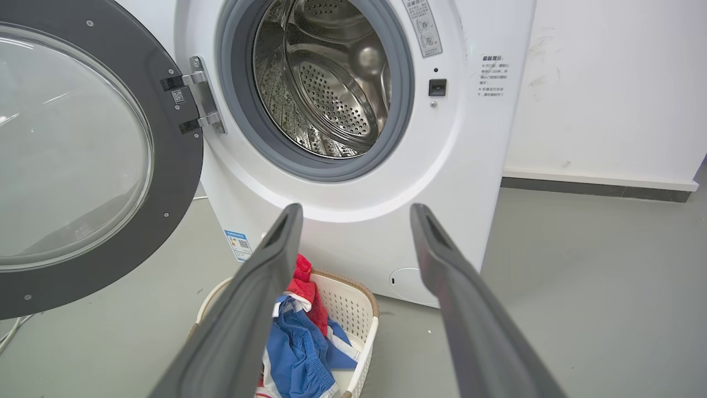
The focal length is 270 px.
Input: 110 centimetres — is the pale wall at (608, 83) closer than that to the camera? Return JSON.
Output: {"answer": true}
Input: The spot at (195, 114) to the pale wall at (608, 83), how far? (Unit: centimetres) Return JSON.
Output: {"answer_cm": 104.0}
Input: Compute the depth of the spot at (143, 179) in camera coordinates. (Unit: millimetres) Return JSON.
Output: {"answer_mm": 465}
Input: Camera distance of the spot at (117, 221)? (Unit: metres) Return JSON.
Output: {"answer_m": 0.461}
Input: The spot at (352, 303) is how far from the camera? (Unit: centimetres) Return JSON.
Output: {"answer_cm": 54.4}
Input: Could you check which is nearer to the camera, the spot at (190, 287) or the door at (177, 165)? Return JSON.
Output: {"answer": "door at (177, 165)"}
